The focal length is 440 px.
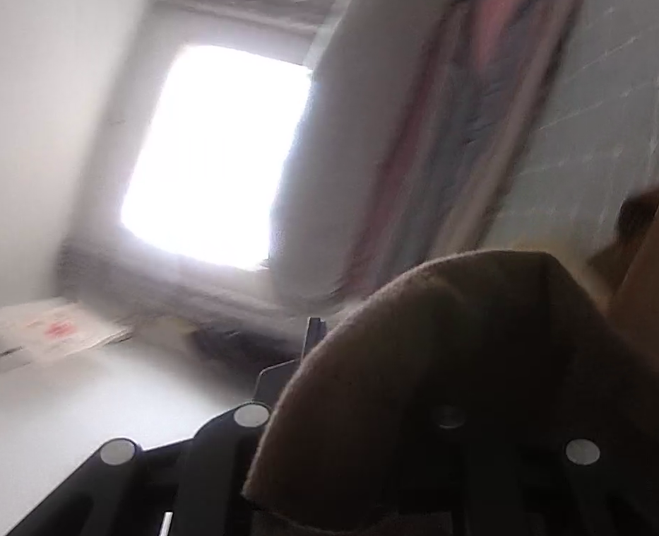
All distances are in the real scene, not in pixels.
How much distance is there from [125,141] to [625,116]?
9.664ft

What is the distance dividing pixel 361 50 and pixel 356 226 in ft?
1.12

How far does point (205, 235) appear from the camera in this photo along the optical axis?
2675mm

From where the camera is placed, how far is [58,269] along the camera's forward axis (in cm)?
267.2

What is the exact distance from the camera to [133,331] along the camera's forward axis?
266.3cm

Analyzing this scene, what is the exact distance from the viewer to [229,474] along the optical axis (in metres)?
0.08

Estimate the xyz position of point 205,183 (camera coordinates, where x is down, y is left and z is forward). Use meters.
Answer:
(-0.525, 0.794, 2.645)

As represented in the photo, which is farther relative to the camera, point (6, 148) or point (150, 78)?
point (150, 78)

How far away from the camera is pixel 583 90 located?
0.49 metres

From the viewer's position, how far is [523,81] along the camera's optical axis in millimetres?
600

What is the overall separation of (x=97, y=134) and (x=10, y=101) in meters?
0.85

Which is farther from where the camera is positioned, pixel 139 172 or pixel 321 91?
pixel 139 172

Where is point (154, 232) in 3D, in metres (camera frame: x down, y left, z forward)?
(-0.217, 1.157, 2.697)

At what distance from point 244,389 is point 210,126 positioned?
1.68 metres

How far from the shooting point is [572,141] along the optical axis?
50.0 cm

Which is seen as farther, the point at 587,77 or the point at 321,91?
the point at 321,91

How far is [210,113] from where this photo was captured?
2.60 meters

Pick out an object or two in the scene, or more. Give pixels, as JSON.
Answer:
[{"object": "bright window", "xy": [213, 157]}]
